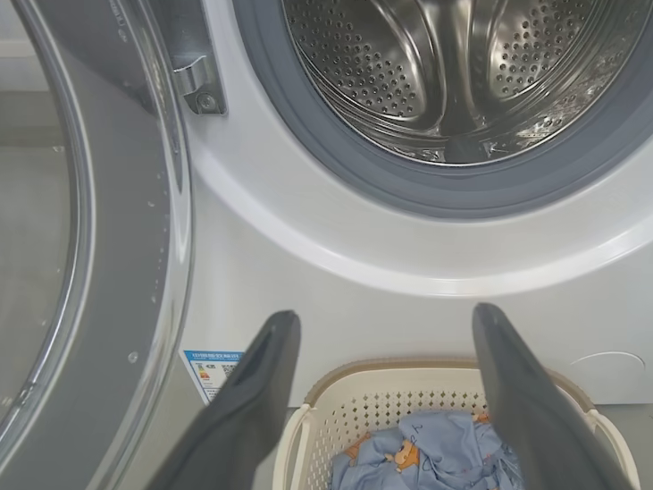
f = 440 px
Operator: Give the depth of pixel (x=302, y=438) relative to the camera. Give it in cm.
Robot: 39.8 cm
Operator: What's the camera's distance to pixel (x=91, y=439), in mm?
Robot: 201 mm
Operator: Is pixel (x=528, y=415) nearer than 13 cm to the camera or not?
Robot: Yes
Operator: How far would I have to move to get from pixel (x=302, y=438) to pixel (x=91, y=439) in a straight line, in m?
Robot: 0.230 m
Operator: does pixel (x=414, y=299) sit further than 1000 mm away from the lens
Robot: No
